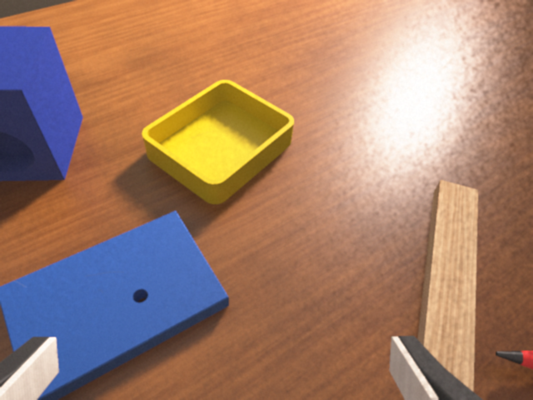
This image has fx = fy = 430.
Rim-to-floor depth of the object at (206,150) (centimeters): 1.4
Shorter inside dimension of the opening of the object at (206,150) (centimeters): 5.4
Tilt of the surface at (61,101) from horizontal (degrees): 90
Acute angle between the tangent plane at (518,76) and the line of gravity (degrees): 90
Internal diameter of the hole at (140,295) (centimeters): 0.7
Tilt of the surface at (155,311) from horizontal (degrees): 0
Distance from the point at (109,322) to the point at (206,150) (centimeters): 11.2
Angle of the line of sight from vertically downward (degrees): 39
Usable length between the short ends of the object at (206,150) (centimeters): 6.5
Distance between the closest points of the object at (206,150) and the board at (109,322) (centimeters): 1.9
